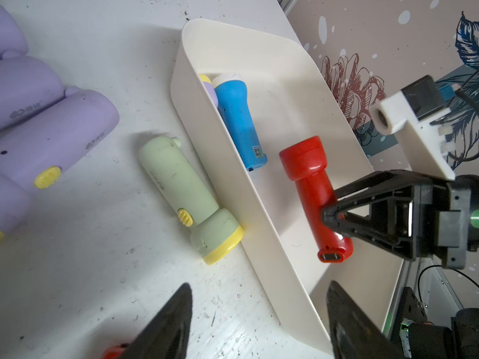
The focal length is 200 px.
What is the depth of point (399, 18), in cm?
45.9
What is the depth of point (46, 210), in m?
0.152
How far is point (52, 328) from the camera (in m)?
0.134
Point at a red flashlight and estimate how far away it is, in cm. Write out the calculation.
Pixel: (304, 161)
Endpoints: (298, 143), (343, 260)
Size in the image = sqrt((343 - 298)^2 + (260 - 143)^2) = 125 px
Real size: about 11.8 cm
Distance from the camera = focal length * real size / size in the image = 200 * 11.8 / 125 = 18.9 cm
